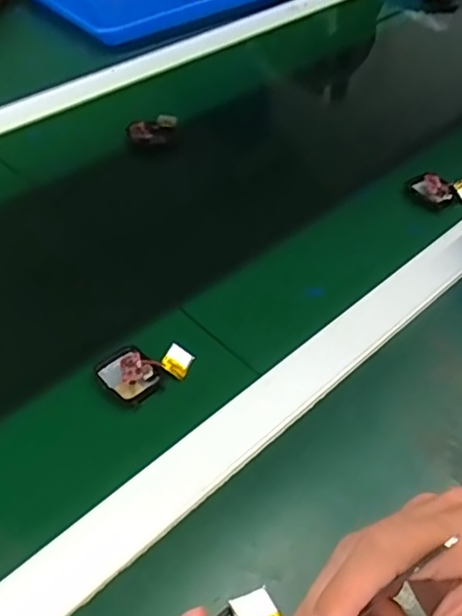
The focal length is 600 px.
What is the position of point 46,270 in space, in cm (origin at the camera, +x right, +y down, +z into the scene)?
(-30.7, -6.2, 102.8)

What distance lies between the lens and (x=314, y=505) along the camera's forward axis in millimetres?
360

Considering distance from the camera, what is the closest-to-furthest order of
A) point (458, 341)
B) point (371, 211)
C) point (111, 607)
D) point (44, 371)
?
point (111, 607)
point (458, 341)
point (371, 211)
point (44, 371)

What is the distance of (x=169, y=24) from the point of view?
2.732ft

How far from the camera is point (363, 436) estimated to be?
39.5 cm

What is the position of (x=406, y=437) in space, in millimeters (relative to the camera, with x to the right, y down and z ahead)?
(119, 87, 396)

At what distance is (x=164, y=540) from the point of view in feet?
1.136

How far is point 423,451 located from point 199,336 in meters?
0.181

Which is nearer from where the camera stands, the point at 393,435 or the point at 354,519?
the point at 354,519

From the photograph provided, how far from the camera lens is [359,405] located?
40.5 cm

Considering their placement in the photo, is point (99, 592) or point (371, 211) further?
point (371, 211)

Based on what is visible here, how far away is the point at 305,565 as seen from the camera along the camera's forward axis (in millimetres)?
336

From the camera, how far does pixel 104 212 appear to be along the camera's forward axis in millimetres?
1060

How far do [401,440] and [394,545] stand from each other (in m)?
0.178

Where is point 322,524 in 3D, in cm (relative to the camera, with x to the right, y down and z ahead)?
(5.5, 13.0, 35.2)

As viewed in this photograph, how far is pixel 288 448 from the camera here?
389 mm

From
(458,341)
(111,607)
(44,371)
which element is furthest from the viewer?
(44,371)

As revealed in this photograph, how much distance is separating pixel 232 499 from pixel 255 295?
335 mm

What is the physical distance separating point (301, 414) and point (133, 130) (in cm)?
37.0

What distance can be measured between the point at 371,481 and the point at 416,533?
154 millimetres

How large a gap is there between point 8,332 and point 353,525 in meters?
0.815

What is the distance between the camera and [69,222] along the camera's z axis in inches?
41.32

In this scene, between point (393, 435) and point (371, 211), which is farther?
point (371, 211)
